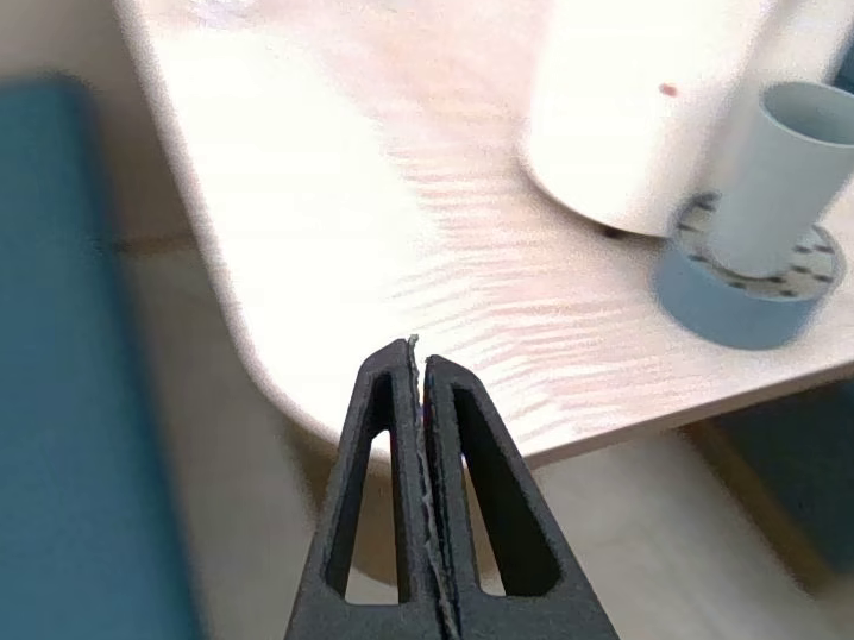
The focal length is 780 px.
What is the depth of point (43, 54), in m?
1.28
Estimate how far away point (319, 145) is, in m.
0.68
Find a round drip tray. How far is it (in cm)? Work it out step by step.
Pixel: (749, 313)
Endpoints: (663, 251), (818, 300)
Size in the image = sqrt((818 - 663)^2 + (300 - 251)^2) = 163 px
Physical size: about 10.4 cm
Distance from the camera = focal length * physical size / size in the image = 780 * 10.4 / 163 = 49.8 cm
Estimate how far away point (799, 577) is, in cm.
114.9
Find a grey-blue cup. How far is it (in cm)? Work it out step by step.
Pixel: (840, 120)
Endpoints: (743, 145), (826, 207)
Size in the image = sqrt((826 - 743)^2 + (207 - 145)^2) = 104 px
Physical size: about 6.1 cm
Distance from the camera = focal length * physical size / size in the image = 780 * 6.1 / 104 = 45.8 cm
